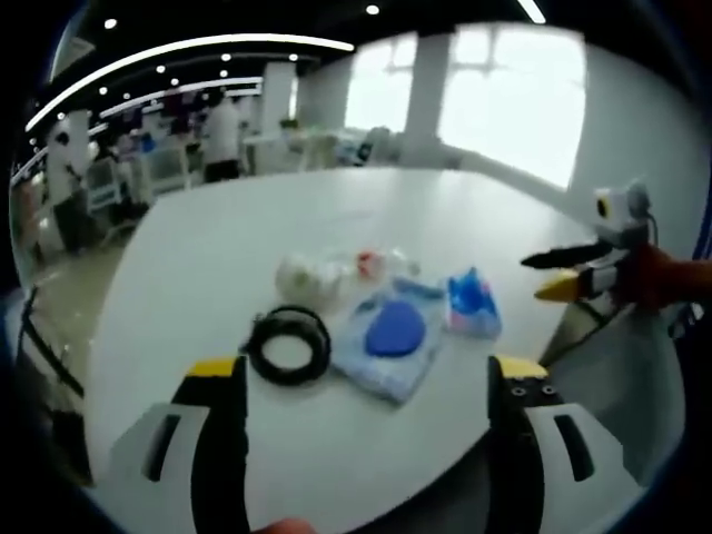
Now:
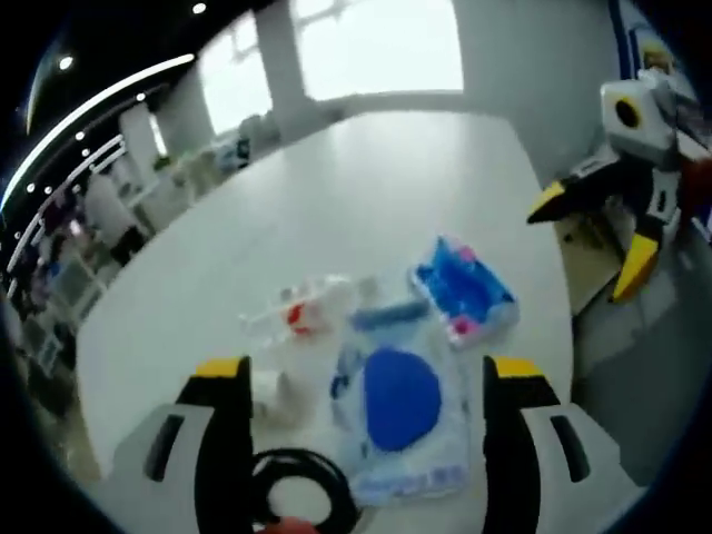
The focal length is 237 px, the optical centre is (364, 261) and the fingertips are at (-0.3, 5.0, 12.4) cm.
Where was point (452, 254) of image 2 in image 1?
[476, 280]
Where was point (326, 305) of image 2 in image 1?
[385, 264]
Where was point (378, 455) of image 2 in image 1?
[363, 350]
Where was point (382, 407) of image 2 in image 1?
[382, 328]
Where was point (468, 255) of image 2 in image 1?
[486, 287]
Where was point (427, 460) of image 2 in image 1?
[389, 368]
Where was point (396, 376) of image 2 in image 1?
[401, 318]
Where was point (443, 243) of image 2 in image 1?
[473, 271]
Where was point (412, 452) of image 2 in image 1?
[382, 359]
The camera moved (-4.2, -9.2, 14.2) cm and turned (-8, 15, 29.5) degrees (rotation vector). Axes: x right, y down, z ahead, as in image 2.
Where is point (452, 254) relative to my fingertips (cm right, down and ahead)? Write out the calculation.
Same point in image 1: (476, 280)
Lens distortion: too large to triangulate
Depth by eye ≈ 28.9 cm
Right of the camera ≈ 11.2 cm
Down from the camera ≈ -0.9 cm
Offset = (right, down, depth) − fingertips = (11.2, -0.9, 28.9) − (-0.3, 5.0, 12.4) = (11.5, -5.9, 16.5) cm
Between the fingers? no
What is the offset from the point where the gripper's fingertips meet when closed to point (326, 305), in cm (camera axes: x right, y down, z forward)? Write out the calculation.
Same point in image 1: (385, 264)
Lens distortion: small
Without the rotation = (385, 264) rotated by (8, -15, -29.5) degrees = (315, 237)
Shift in y = 237 − 305 = -68 px
Pixels from centre = 237 − 261 = -24 px
Depth = (focal length × move down − pixels from centre × move ahead) ÷ shift = (237 × (-9.2) − (-24) × 14.2) ÷ (-68) = (-2180.4 − (-340.8)) ÷ (-68) = -1839.6 ÷ (-68) = 27.1 cm
Right of the camera = (x − centre x) × depth ÷ focal length = (326 − 364) × 27.1 ÷ 237 = -4.3 cm
Down from the camera = (y − centre y) × depth ÷ focal length = (305 − 261) × 27.1 ÷ 237 = 5.0 cm
Offset = (right, down, depth) − fingertips = (-4.3, 5.0, 27.1) − (-0.3, 5.0, 12.4) = (-4.0, 0.0, 14.7) cm
Between the fingers? no
